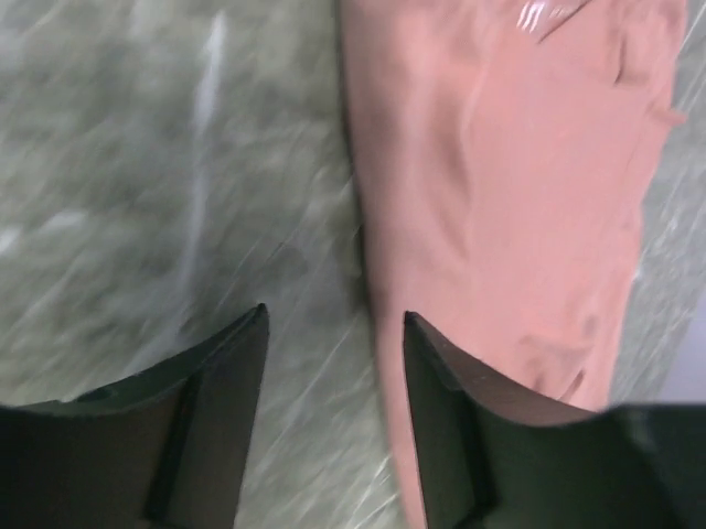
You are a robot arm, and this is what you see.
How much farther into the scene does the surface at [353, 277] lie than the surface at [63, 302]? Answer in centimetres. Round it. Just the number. 6
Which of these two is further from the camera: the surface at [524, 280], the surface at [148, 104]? surface at [524, 280]
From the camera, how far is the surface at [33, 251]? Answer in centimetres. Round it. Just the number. 11
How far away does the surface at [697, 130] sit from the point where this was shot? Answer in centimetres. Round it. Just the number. 36
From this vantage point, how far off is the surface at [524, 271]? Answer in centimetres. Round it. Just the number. 25
